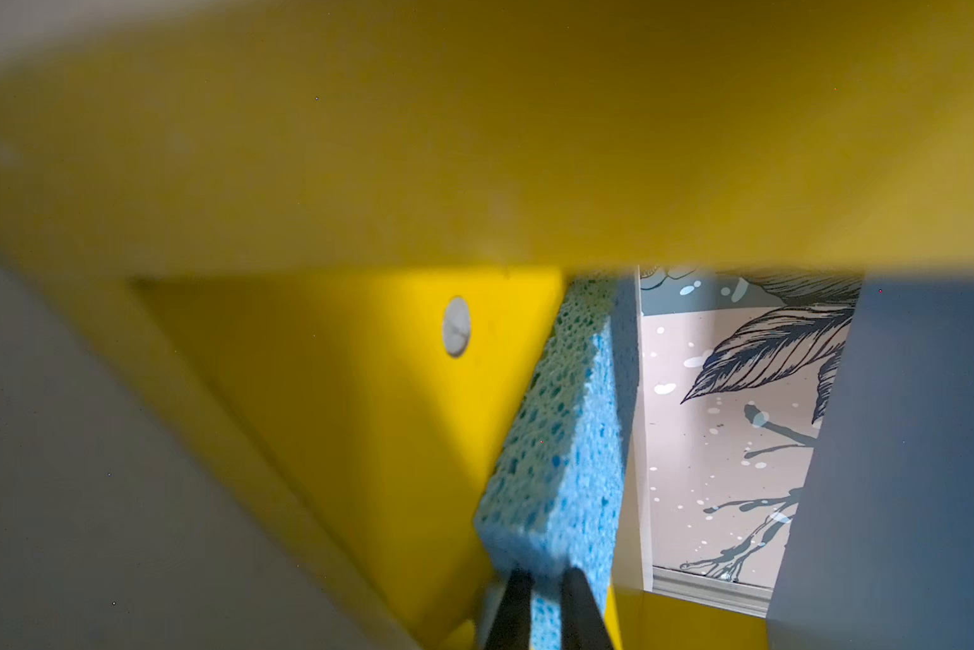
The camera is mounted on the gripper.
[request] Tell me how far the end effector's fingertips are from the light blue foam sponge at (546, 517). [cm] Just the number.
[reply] 2.3
